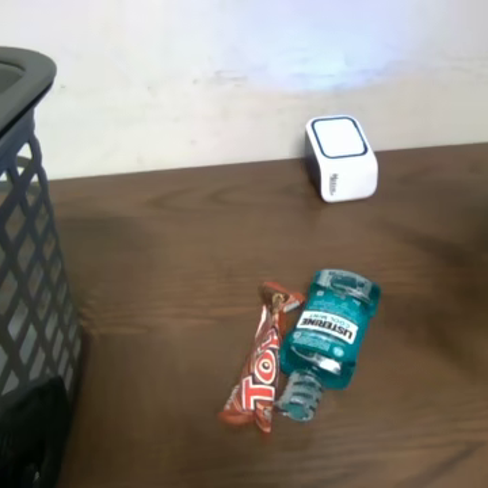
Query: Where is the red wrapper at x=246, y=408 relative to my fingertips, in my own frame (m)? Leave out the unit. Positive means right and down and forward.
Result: [-0.030, +0.219, +0.205]
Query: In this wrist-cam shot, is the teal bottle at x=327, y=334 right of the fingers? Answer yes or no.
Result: Yes
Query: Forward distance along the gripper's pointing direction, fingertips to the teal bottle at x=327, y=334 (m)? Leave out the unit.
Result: 0.266
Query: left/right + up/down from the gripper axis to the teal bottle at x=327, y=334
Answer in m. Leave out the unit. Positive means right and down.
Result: [+0.043, +0.187]
